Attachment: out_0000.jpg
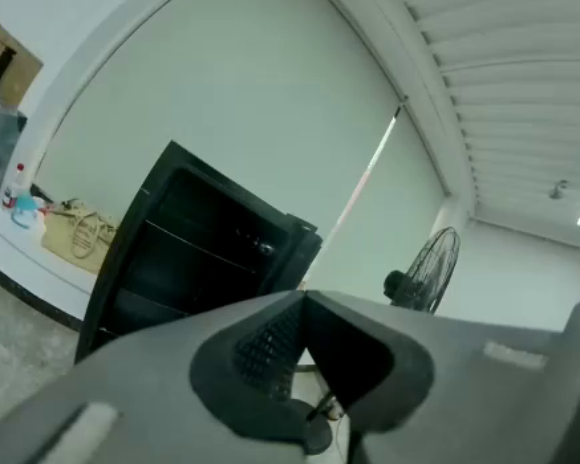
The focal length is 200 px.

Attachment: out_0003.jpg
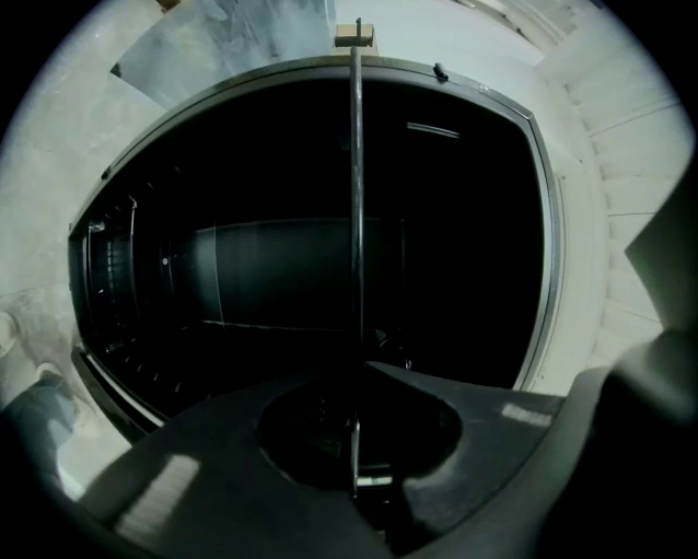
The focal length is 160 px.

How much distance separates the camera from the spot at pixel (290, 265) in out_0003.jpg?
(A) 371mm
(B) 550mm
A

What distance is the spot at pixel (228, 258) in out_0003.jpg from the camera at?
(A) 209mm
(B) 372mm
B

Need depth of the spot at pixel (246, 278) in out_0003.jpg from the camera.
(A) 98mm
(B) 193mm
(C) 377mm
C

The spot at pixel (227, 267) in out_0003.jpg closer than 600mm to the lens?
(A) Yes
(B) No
A

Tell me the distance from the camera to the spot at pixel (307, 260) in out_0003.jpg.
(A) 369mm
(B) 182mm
A

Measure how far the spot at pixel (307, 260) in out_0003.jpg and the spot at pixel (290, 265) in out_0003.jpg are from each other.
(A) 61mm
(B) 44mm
B

